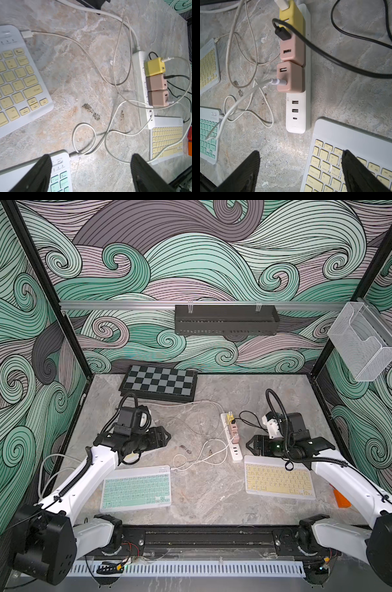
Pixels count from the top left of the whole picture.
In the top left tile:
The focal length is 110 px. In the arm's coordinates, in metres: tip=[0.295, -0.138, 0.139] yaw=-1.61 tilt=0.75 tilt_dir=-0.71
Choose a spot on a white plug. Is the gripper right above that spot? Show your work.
White plug: pixel (74, 155)
Going straight down, the gripper lands at: (55, 131)
Offset right in the image ≈ 0.038 m
Offset up in the image ≈ -0.050 m
Image right, in the arm's axes = (cos(yaw), sin(yaw)) = (cos(-1.61), sin(-1.61)) = (-0.039, -0.999)
Image up, in the arm's axes = (-sin(yaw), cos(yaw)) = (0.999, -0.039)
Move = offset right × image right + offset up × image up = 0.038 × (-0.039, -0.999) + (-0.050) × (0.999, -0.039) = (-0.051, -0.036) m
Goal = tip + move = (0.295, -0.138) + (-0.051, -0.036) = (0.244, -0.174) m
Distance to move = √((-0.051)² + (-0.036)²) = 0.062 m
Lined up (within 0.02 m)? 0.062 ≥ 0.02, so no
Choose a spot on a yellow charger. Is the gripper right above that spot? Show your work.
Yellow charger: pixel (154, 66)
Going straight down, the gripper lands at: (55, 131)
Offset right in the image ≈ 0.261 m
Offset up in the image ≈ 0.153 m
Image right, in the arm's axes = (cos(yaw), sin(yaw)) = (cos(-1.61), sin(-1.61)) = (-0.039, -0.999)
Image up, in the arm's axes = (-sin(yaw), cos(yaw)) = (0.999, -0.039)
Move = offset right × image right + offset up × image up = 0.261 × (-0.039, -0.999) + 0.153 × (0.999, -0.039) = (0.143, -0.267) m
Goal = tip + move = (0.295, -0.138) + (0.143, -0.267) = (0.438, -0.405) m
Distance to move = √(0.143² + (-0.267)²) = 0.303 m
Lined up (within 0.02 m)? 0.303 ≥ 0.02, so no
